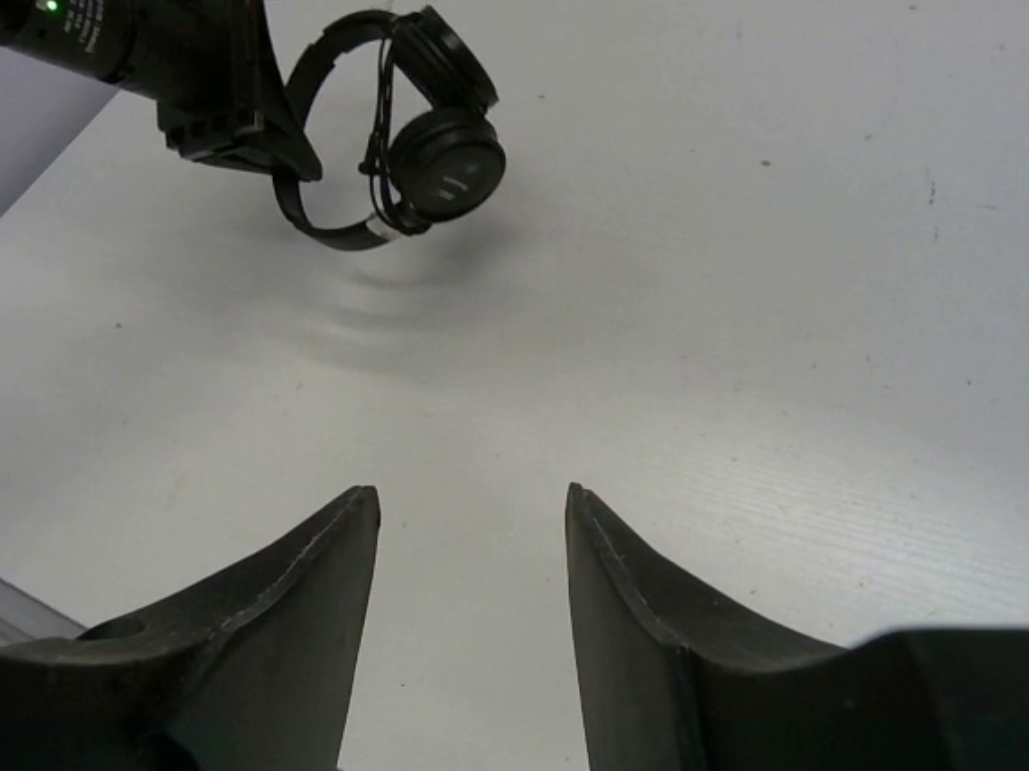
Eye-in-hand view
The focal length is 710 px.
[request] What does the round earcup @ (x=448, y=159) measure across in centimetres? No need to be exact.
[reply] 7
